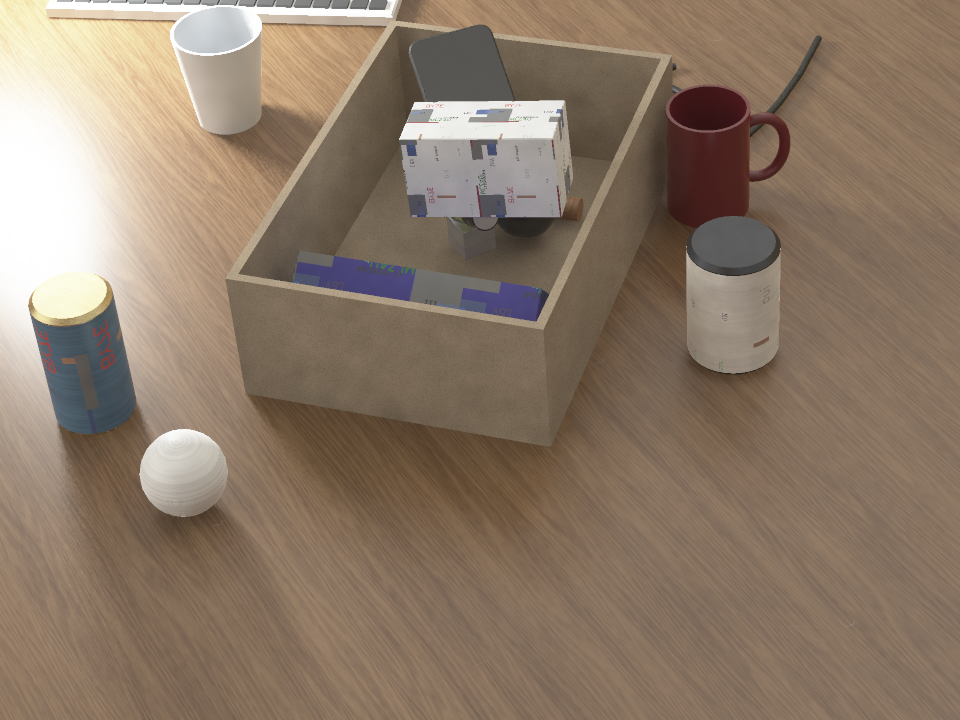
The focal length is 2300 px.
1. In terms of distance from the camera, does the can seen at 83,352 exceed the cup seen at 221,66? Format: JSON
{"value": false}
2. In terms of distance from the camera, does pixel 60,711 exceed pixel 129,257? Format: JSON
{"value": false}
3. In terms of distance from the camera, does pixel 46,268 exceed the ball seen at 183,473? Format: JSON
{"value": true}
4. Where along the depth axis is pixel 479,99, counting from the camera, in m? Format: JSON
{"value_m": 1.94}
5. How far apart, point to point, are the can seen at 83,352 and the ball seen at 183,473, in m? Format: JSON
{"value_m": 0.14}
